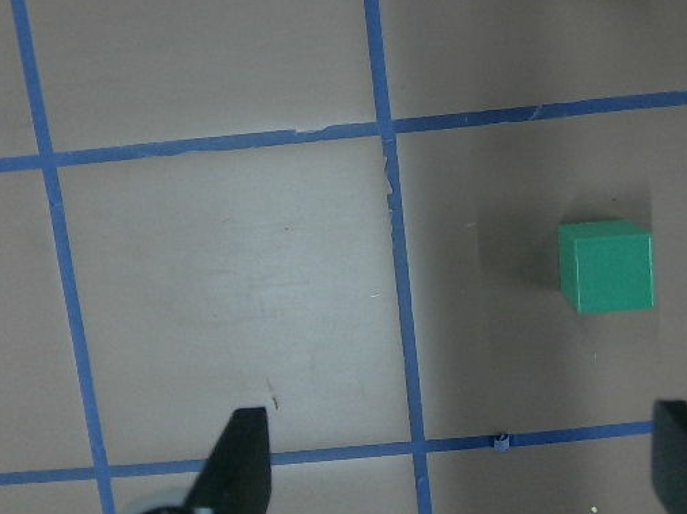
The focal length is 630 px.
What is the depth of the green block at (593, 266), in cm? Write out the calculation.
Real size: about 5.7 cm
Edges: (561, 268), (651, 264)
Size in the image = sqrt((651 - 561)^2 + (268 - 264)^2) = 90 px
Depth = focal length * real size / size in the image = 630 * 5.7 / 90 = 39.9 cm
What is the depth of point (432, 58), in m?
0.428
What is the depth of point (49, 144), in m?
0.439
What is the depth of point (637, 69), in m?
0.427
